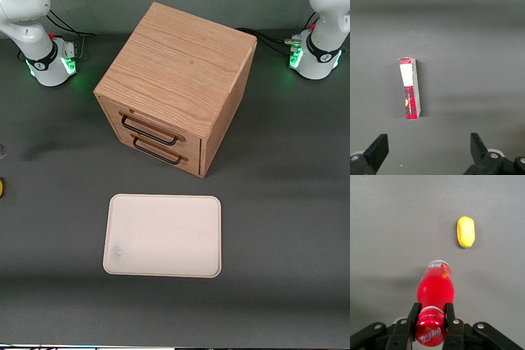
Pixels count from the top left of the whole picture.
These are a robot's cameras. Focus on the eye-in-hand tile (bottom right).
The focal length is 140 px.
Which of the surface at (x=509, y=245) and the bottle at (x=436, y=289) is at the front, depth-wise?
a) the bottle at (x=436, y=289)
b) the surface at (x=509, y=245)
a
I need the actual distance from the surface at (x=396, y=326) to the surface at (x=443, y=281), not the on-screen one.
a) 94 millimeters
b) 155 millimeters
a
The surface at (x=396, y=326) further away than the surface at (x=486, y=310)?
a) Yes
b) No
b
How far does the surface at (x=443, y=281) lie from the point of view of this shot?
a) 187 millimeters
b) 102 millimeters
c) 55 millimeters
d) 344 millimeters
a
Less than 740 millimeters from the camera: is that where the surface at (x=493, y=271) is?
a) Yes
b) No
a
